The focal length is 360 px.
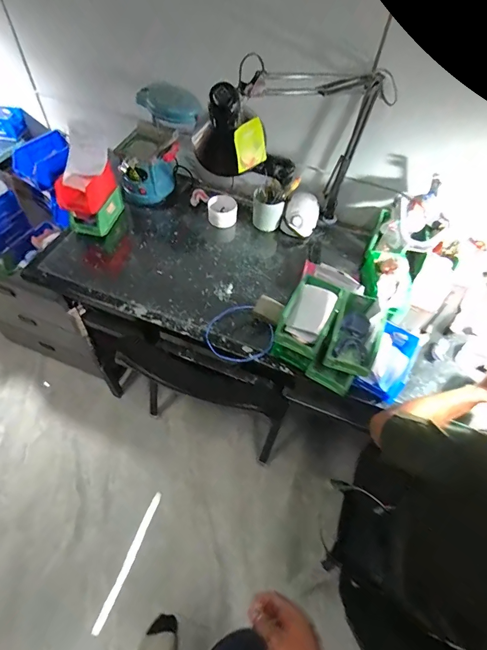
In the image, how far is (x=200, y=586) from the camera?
1265 mm

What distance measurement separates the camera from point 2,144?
134.7cm

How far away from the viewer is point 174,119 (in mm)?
1035

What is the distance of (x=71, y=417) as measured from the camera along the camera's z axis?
1.46 m

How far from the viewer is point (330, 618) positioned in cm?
114.3

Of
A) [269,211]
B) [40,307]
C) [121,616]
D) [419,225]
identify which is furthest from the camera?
[40,307]

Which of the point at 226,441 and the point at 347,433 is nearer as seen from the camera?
the point at 347,433

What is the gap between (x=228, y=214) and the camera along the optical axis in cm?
112.6

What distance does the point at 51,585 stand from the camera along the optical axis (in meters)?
1.19

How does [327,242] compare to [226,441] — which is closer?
[327,242]

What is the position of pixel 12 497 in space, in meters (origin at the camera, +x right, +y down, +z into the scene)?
(-0.849, 0.633, 1.320)

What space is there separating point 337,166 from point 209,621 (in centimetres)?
150.3

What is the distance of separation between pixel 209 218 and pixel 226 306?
0.34 metres

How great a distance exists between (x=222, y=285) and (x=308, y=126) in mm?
510

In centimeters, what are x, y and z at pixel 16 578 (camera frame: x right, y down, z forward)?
(-74.8, 83.5, 118.5)

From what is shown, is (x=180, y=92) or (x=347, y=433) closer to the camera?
(x=180, y=92)

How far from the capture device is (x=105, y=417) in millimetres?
1467

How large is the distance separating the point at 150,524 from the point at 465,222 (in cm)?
147.2

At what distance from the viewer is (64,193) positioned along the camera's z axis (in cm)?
100.6

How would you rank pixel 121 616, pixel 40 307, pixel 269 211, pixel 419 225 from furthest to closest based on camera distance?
pixel 40 307 > pixel 121 616 > pixel 269 211 > pixel 419 225

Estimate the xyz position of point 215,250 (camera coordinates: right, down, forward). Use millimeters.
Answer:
(-84, -225, 1094)

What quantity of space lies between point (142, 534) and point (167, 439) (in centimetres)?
34.3

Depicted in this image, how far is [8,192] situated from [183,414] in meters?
0.99
